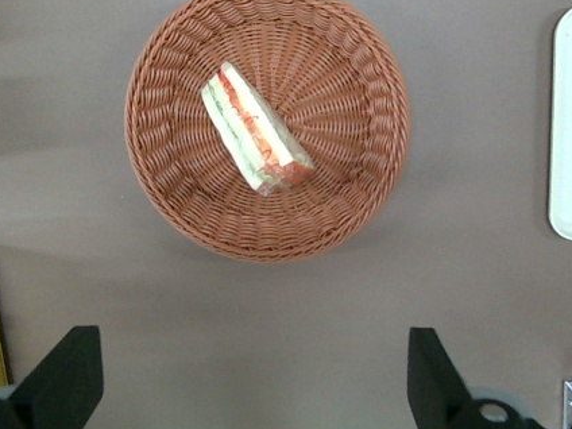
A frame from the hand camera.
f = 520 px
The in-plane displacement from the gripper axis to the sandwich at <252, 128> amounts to 2.8 cm to the left and 3.3 cm up.
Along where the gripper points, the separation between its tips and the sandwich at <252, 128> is 34.1 cm.
